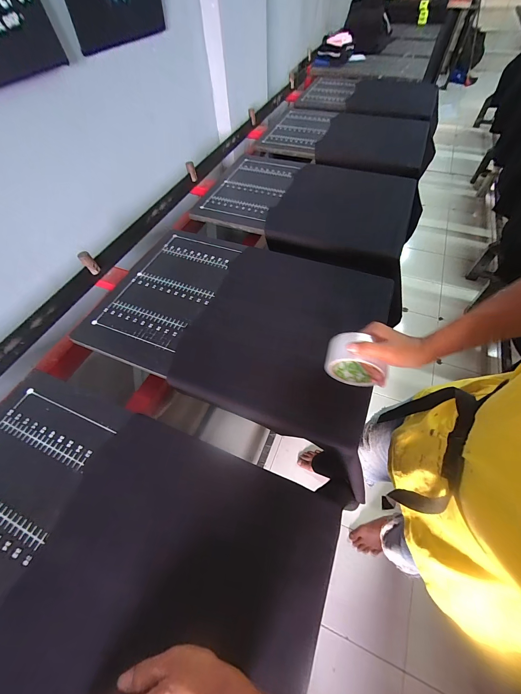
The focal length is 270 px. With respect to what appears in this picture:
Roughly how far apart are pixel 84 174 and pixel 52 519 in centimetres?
125.3

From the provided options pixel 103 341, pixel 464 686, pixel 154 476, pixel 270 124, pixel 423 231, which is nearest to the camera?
pixel 154 476

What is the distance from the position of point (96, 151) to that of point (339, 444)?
4.322ft

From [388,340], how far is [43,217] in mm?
1453

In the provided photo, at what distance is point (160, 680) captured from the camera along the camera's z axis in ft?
0.903

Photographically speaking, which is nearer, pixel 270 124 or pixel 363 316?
pixel 363 316

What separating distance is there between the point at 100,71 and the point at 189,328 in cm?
87.0

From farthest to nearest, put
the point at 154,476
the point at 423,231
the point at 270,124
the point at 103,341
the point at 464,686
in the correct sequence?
the point at 423,231, the point at 270,124, the point at 464,686, the point at 103,341, the point at 154,476

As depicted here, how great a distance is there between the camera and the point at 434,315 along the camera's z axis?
1.520 meters

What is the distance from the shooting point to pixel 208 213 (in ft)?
2.585

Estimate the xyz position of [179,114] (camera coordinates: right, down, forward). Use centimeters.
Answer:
(-28.3, -81.6, 95.5)

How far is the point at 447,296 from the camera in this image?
5.191 feet

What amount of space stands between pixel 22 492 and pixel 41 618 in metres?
0.164

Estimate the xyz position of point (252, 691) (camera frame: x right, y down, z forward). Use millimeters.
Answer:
(-7, 330, 261)

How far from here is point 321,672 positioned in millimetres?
816

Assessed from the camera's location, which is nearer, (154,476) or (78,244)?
(154,476)

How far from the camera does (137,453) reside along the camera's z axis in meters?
0.415

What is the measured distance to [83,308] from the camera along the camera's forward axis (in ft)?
2.415

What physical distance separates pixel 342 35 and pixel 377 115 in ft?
2.583

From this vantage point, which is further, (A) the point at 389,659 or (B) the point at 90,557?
(A) the point at 389,659

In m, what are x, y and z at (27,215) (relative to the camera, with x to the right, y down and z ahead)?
(-0.962, -0.543, 1.128)

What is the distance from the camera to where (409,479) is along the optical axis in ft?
1.359

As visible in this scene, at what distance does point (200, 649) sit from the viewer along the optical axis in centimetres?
29.7
